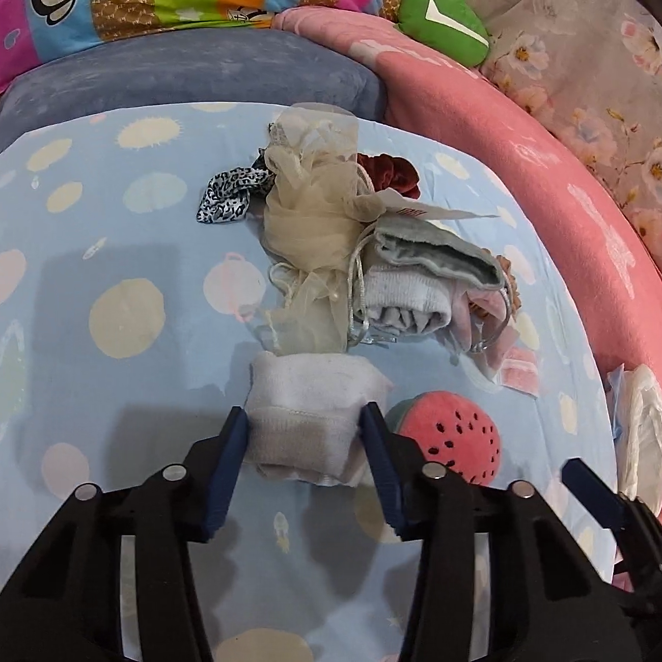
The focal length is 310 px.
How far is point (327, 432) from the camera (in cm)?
11.6
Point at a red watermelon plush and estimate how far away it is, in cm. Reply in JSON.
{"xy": [448, 440], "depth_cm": 12.6}
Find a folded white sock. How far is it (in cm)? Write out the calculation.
Pixel: (306, 413)
Edges: (245, 405), (357, 423)
Apparent span = √((357 - 245)² + (423 - 405)²) = 113 px
Real span ≈ 4.7 cm
Distance = focal length · real span / apparent span = 310 · 4.7 / 113 = 12.9 cm
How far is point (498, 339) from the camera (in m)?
0.17
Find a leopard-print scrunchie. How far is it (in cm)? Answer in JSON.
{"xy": [228, 196], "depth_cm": 18.2}
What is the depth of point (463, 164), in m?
0.33
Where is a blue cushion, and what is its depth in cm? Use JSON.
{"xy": [180, 76], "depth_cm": 30.4}
